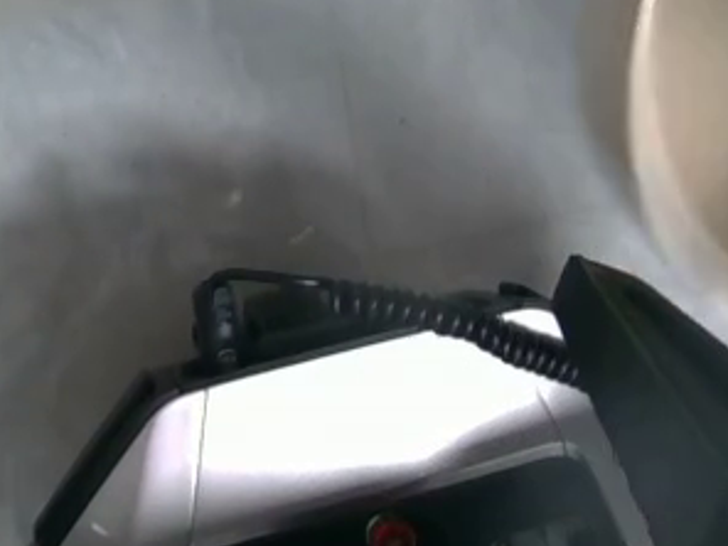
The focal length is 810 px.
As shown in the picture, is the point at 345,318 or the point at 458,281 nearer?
the point at 345,318

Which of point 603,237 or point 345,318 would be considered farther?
point 603,237

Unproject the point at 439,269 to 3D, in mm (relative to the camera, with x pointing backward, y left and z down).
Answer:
(-734, -61, -3)

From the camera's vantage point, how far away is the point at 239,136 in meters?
0.659

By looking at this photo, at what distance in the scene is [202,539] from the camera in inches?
17.52

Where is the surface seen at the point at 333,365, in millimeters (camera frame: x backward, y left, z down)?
(-449, 19, 51)

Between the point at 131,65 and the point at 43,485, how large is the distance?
14.15 inches

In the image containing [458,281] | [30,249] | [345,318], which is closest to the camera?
[345,318]

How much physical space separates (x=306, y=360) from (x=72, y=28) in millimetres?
346

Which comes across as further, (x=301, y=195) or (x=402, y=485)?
(x=301, y=195)

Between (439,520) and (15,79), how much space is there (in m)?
0.446

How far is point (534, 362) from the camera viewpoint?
0.476 meters

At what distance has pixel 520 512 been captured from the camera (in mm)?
510

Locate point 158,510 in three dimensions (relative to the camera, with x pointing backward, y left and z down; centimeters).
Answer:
(-43.2, 11.6, 13.4)

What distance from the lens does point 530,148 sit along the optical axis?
29.53 inches

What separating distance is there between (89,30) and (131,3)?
0.129 ft

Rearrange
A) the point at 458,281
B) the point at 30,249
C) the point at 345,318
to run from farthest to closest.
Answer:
the point at 458,281, the point at 30,249, the point at 345,318

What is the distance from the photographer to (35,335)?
62.2 cm

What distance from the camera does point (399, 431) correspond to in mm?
472

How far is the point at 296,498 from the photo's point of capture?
0.460 metres

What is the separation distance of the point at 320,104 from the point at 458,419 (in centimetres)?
31.4

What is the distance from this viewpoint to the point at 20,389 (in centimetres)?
62.4

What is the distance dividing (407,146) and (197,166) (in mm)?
181
